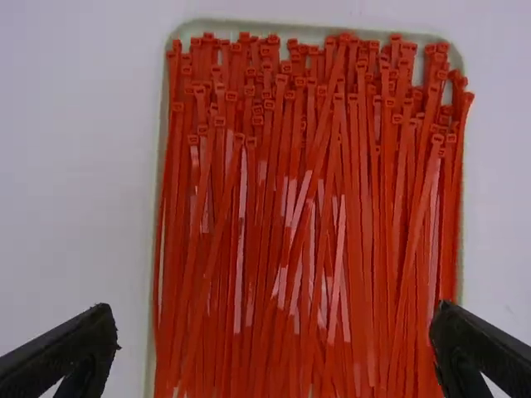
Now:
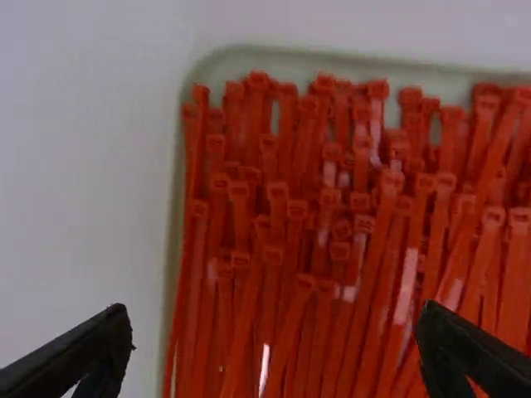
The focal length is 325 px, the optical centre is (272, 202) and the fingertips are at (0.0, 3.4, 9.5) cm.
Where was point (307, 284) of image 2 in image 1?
[240, 137]
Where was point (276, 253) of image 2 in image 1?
[222, 120]
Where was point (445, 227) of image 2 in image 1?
[315, 107]
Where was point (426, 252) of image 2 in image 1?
[306, 120]
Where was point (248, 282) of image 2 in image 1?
[207, 140]
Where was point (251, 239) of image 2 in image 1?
[208, 118]
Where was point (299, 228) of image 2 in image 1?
[233, 106]
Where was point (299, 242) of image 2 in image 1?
[234, 115]
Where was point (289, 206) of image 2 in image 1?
[227, 94]
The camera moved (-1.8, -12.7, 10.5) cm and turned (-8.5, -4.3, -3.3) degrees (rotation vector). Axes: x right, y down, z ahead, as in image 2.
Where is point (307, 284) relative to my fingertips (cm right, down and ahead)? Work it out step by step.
Match in image 1: (240, 137)
Lens distortion: small
With the camera's turn undone = (240, 137) rotated by (8.5, 4.3, 3.3) degrees = (269, 84)
Disparity in y = 84 - 284 = -200 px
Pixels from centre = 84 - 202 = -118 px
Depth = (focal length · move down - pixels from centre · move ahead) / disparity = (325 · (-12.7) - (-118) · 10.5) / (-200) = (-4127.5 - (-1239)) / (-200) = -2888.5 / (-200) = 14.4 cm
Right of the camera = (x - centre x) · depth / focal length = (307 - 272) · 14.4 / 325 = 1.6 cm
Down from the camera = (y - centre y) · depth / focal length = (284 - 202) · 14.4 / 325 = 3.6 cm
From the fingertips = (right, down, depth) - fingertips = (1.6, 3.6, 14.4) - (0.0, 3.4, 9.5) = (1.6, 0.2, 4.9) cm
Would the fingertips close on that exact spot? no
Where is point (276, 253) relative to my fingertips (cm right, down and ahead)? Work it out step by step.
Match in image 1: (222, 120)
Lens distortion: small
With the camera's turn undone = (222, 120) rotated by (8.5, 4.3, 3.3) degrees = (251, 65)
Disparity in y = 65 - 253 = -188 px
Pixels from centre = 65 - 202 = -137 px
Depth = (focal length · move down - pixels from centre · move ahead) / disparity = (325 · (-12.7) - (-137) · 10.5) / (-188) = (-4127.5 - (-1438.5)) / (-188) = -2689 / (-188) = 14.3 cm
Right of the camera = (x - centre x) · depth / focal length = (276 - 272) · 14.3 / 325 = 0.2 cm
Down from the camera = (y - centre y) · depth / focal length = (253 - 202) · 14.3 / 325 = 2.2 cm
From the fingertips = (right, down, depth) - fingertips = (0.2, 2.2, 14.3) - (0.0, 3.4, 9.5) = (0.2, -1.2, 4.8) cm
Would the fingertips close on that exact spot? no
